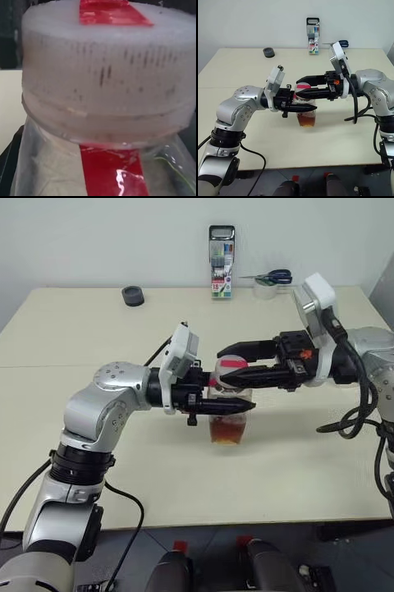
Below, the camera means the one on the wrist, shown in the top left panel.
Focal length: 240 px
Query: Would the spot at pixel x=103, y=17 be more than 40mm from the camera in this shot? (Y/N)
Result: Y
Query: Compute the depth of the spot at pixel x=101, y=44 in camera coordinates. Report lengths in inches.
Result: Approximately 2.1in.
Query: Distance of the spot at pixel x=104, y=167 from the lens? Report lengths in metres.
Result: Depth: 0.059m.
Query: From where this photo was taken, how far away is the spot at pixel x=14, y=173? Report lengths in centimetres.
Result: The spot at pixel x=14, y=173 sits about 6.3cm away.
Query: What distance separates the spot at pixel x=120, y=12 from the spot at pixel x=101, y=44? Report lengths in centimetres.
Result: Best guess: 1.6cm.
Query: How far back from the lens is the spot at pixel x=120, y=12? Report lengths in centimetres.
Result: Maybe 6.5cm.
